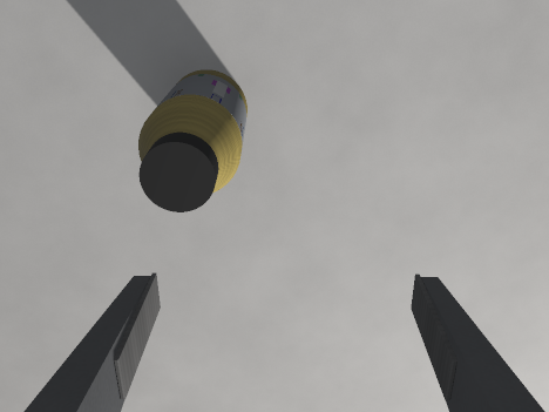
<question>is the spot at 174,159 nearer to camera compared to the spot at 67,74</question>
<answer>yes</answer>
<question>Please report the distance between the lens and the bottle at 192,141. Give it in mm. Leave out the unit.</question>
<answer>196</answer>
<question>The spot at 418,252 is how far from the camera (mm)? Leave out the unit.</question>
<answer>343</answer>
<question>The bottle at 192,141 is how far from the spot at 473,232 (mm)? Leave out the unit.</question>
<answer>224</answer>
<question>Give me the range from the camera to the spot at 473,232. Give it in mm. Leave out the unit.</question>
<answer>337</answer>
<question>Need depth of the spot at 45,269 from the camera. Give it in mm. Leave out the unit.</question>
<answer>345</answer>
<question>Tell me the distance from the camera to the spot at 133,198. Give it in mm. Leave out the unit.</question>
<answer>324</answer>
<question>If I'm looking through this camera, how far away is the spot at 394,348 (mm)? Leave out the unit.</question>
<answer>378</answer>
